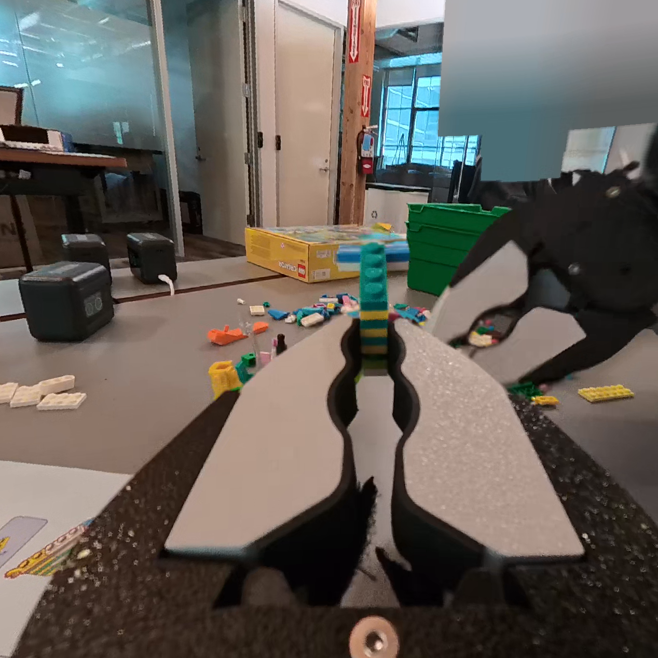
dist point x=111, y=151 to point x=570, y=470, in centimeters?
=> Roughly 438.6 centimeters in a straight line.
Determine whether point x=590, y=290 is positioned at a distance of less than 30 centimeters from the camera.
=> yes
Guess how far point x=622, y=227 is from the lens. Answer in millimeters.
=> It's about 196 millimeters away.
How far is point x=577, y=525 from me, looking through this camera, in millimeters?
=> Depth: 61 millimeters.
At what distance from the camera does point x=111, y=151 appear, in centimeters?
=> Approximately 378.6 centimeters.
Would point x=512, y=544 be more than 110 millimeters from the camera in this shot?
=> no
